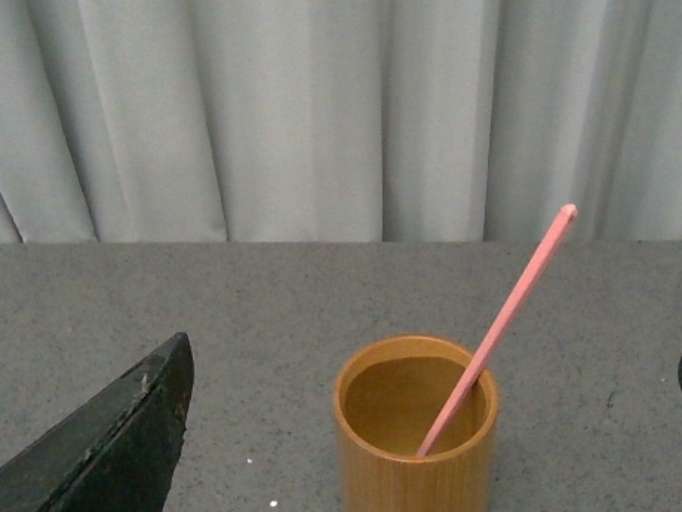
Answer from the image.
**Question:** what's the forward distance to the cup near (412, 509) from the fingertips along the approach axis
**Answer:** 9.6 centimetres

